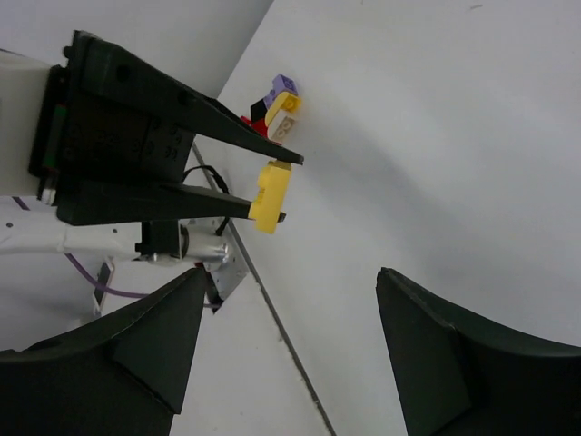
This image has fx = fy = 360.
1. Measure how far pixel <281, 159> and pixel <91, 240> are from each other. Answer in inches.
~15.3in
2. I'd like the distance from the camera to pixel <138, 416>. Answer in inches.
~3.3in
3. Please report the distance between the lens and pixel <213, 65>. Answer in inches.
~30.5in
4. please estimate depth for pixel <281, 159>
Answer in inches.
~8.5in
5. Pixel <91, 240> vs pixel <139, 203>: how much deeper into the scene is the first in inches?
~11.9in
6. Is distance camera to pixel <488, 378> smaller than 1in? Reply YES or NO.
NO
